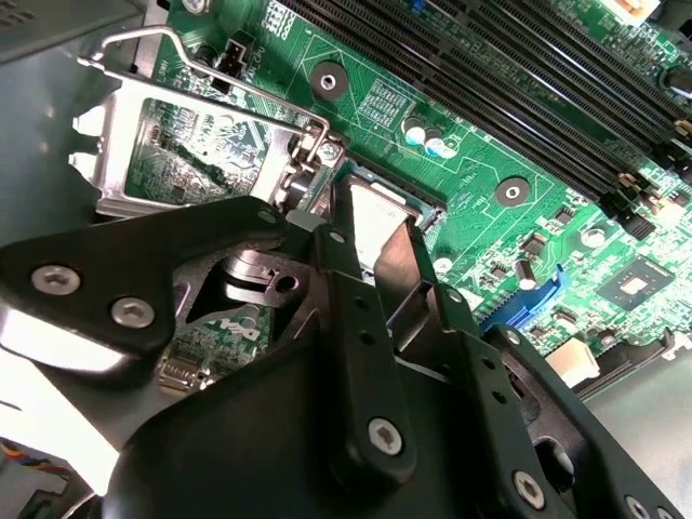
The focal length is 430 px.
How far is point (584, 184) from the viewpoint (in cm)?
14.3

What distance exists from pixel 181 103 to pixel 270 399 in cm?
8.8

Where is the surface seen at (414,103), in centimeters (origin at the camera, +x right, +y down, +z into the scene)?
(2.2, -4.9, 13.6)

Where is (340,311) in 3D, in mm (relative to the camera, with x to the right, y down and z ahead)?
(-1, 11, 86)

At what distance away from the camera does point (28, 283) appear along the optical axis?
6.2cm

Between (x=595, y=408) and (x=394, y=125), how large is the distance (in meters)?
0.19

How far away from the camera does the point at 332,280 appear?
9.5 cm

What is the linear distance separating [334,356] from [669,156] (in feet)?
0.41

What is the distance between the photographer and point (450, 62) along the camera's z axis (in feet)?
0.40

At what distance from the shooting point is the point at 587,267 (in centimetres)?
17.1

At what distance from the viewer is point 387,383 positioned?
7.5cm

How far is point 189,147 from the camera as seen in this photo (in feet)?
0.49

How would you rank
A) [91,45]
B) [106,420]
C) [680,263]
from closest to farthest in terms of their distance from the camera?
[106,420] → [91,45] → [680,263]

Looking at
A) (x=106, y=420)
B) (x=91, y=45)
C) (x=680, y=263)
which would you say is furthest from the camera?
(x=680, y=263)

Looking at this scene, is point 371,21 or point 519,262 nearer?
point 371,21

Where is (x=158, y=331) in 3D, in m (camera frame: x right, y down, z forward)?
(-0.029, 0.011, 0.066)

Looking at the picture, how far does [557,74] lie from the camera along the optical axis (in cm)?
12.3

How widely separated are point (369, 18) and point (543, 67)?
52 mm

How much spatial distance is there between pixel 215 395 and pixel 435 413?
1.66 inches

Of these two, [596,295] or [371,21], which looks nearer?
[371,21]

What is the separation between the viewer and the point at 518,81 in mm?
129

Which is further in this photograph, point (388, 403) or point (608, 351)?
point (608, 351)

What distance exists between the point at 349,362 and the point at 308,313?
2.7 centimetres
